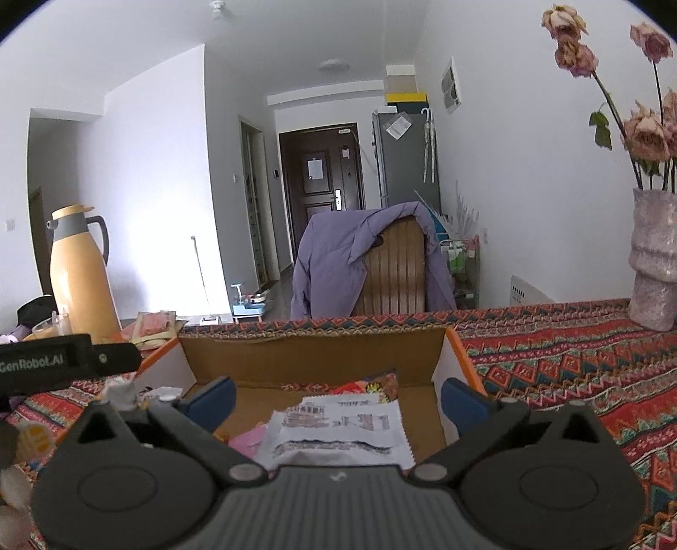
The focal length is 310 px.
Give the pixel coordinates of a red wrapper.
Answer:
(368, 387)

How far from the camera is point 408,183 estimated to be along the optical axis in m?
2.730

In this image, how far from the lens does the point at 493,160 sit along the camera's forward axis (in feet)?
4.415

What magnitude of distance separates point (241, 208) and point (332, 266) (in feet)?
7.956

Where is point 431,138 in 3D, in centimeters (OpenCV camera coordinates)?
(84.6, -154.7, 252.5)

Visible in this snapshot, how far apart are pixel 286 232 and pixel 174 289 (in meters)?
2.199

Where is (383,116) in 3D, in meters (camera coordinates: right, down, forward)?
(0.410, -1.756, 2.519)

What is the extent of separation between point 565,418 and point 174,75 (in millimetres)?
3387

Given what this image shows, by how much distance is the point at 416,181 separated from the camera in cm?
271.0

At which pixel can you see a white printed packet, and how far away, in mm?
(343, 427), 171 mm

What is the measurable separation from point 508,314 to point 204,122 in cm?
280.2

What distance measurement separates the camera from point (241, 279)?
3075 millimetres

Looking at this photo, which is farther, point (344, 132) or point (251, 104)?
point (344, 132)

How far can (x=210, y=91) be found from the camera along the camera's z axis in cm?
222.9

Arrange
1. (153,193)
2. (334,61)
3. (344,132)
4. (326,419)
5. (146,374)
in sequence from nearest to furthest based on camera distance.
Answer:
(326,419)
(146,374)
(153,193)
(334,61)
(344,132)

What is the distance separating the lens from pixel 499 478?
0.049 m

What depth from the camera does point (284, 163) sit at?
4370mm

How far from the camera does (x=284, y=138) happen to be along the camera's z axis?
166.32 inches

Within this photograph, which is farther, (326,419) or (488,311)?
(488,311)
